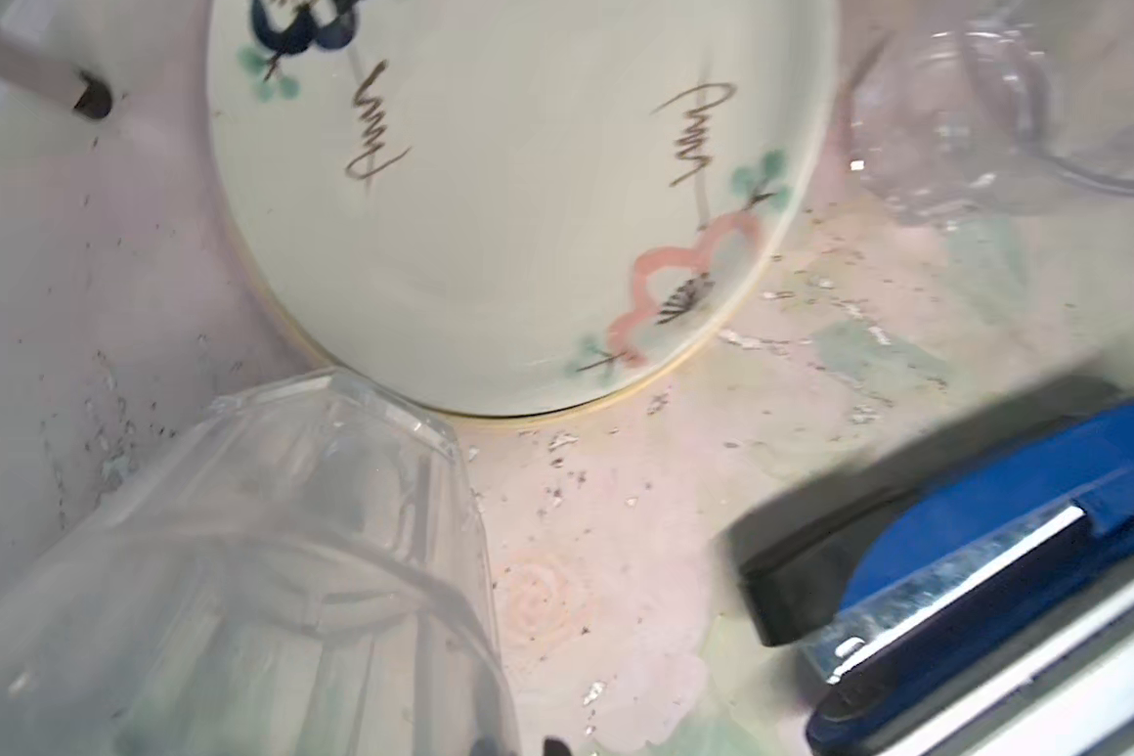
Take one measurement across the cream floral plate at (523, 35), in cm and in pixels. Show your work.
Actual size ≈ 20.0 cm
Edges: (209, 82), (832, 82)
Size in the image = 832 - 209 = 623 px
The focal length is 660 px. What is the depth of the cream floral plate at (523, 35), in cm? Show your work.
Depth = focal length * actual size / size in the image = 660 * 20.0 / 623 = 21.2 cm
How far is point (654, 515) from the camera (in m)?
0.25
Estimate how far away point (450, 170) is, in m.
0.23
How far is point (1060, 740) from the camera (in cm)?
23.5
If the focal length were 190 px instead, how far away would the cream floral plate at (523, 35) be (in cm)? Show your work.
Depth = focal length * actual size / size in the image = 190 * 20.0 / 623 = 6.1 cm
